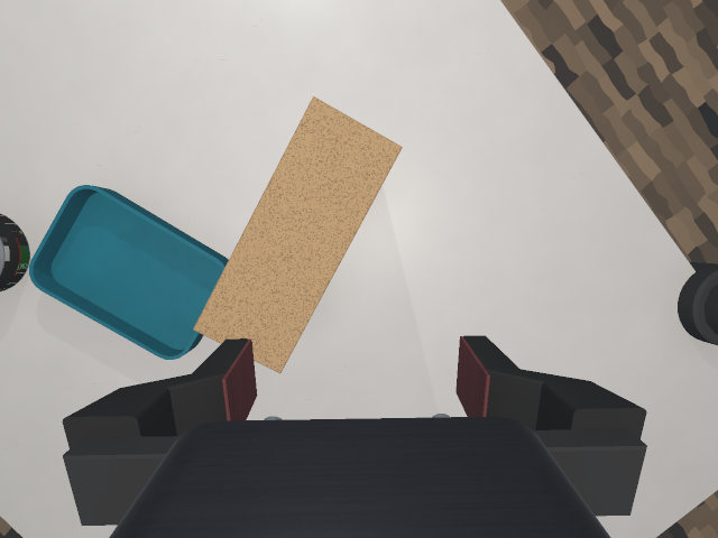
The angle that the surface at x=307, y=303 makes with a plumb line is 90 deg.
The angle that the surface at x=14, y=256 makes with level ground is 90 deg.
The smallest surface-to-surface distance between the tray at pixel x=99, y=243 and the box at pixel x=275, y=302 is 21 mm.
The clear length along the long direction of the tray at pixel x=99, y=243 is 166 mm.
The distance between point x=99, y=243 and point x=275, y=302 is 251 mm.
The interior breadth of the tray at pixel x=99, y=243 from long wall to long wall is 110 mm.
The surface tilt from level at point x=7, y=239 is 90 deg.
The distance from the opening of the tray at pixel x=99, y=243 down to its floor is 21 mm.
